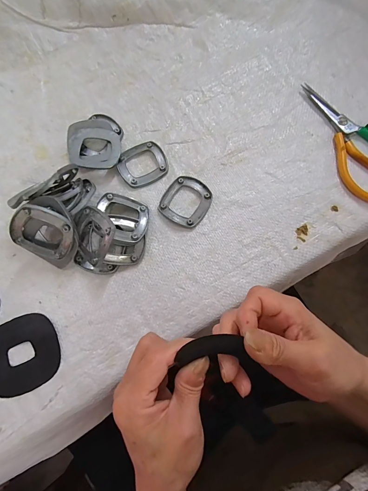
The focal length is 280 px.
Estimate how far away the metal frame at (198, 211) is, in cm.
34.2
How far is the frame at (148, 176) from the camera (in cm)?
35.8
